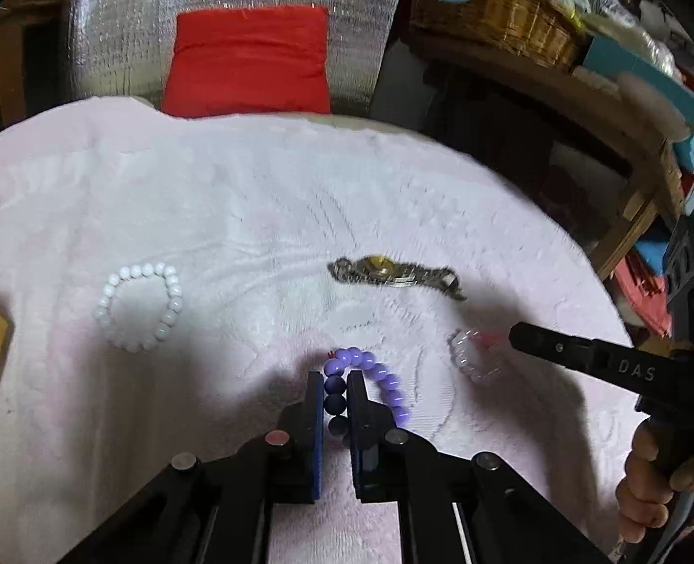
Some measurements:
Prompt: In terms of distance to the camera, which is greater: pixel (302, 391) or pixel (453, 241)?
Response: Pixel (453, 241).

Prompt: Answer this for the image: pixel (129, 408) closer to the camera than pixel (145, 152)?
Response: Yep.

Prompt: Quick one: depth of pixel (194, 361), in m? A rough figure will do.
Response: 0.14 meters.

Prompt: Could you estimate how far pixel (246, 54) is from the camera, in m? A rough figure will do.
Response: 0.53 meters.

Prompt: So how far away from us is pixel (517, 216) in this picture, in m? A rough figure will do.
Response: 0.37 meters.

Prompt: How much is the distance from pixel (129, 408) to pixel (453, 241), in m? A rough figure will do.
Response: 0.29 meters.

Prompt: need distance pixel (194, 361) to pixel (246, 54)
[m] A rough figure will do.
Response: 0.71 meters.

Prompt: If you measured straight from pixel (517, 216) to pixel (302, 391) with a ruler, what would you get, in m? A rough figure will do.
Response: 0.38 meters.

